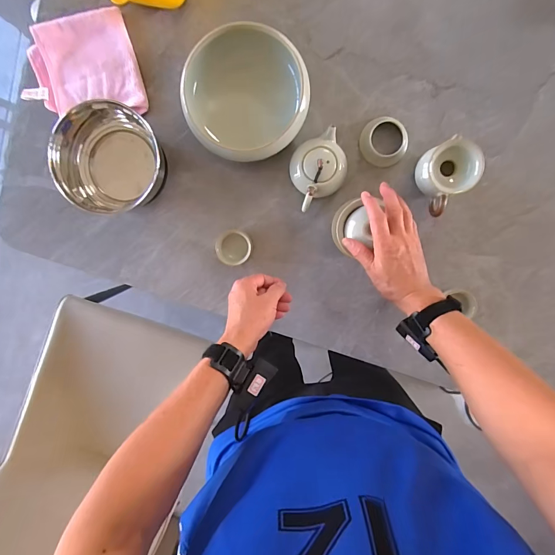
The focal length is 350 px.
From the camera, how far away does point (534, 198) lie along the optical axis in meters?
0.578

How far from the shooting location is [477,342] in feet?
1.345

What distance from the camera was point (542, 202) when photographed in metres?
0.585

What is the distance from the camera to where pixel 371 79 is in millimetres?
567

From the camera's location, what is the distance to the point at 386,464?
32.4 centimetres

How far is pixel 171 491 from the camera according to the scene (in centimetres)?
36.5

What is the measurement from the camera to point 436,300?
18.73 inches

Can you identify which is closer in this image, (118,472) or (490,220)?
(118,472)

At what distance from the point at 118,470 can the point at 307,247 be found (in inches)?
16.35

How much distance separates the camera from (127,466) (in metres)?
0.340

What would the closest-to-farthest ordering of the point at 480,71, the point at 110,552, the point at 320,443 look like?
the point at 110,552, the point at 320,443, the point at 480,71

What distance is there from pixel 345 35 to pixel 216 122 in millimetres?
249

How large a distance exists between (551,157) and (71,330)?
1124 millimetres

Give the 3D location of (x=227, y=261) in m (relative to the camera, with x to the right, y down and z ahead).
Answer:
(-0.083, -0.027, 0.586)

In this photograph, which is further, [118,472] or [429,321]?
[429,321]

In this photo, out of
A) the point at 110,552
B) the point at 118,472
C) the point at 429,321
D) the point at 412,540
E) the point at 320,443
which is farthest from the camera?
the point at 429,321

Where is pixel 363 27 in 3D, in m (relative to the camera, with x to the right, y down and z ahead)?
(0.137, -0.398, 0.556)

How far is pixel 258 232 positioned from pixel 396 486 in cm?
42.4

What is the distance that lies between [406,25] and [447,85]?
115 millimetres

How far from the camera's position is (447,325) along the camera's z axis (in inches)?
17.16

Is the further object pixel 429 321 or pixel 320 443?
pixel 429 321

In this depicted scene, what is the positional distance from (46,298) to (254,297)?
1317 mm

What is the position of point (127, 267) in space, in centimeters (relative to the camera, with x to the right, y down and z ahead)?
(-27.1, -1.7, 63.0)
